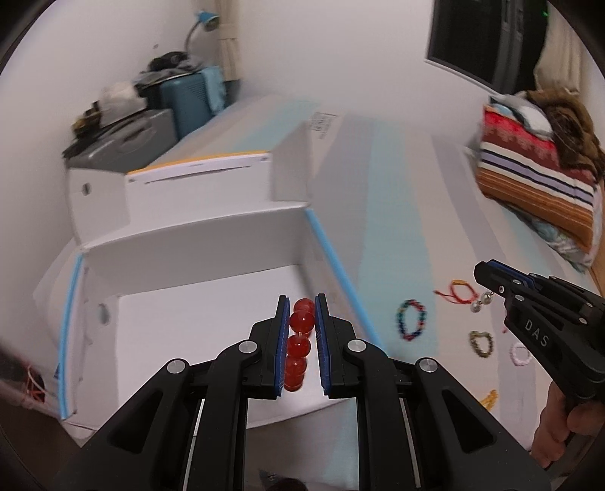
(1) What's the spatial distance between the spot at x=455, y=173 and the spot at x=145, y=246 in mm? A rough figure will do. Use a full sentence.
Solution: The Euclidean distance from the spot at x=455, y=173 to the spot at x=145, y=246 measures 1025 millimeters.
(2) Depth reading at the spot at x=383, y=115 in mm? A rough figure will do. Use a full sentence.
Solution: The distance from the camera to the spot at x=383, y=115 is 1009 millimeters.
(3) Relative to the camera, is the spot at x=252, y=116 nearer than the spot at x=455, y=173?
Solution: Nope
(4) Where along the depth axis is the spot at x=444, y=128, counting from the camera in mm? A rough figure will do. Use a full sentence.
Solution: The photo places the spot at x=444, y=128 at a depth of 942 millimeters.
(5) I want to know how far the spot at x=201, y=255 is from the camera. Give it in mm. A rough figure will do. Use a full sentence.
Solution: The photo places the spot at x=201, y=255 at a depth of 304 millimeters.
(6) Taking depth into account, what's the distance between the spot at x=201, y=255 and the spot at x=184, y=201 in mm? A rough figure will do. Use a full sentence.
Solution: The direct distance between the spot at x=201, y=255 and the spot at x=184, y=201 works out to 217 millimeters.
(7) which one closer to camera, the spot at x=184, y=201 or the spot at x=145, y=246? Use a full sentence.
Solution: Looking at the spot at x=184, y=201 and the spot at x=145, y=246, what sits nearer the lens is the spot at x=145, y=246.
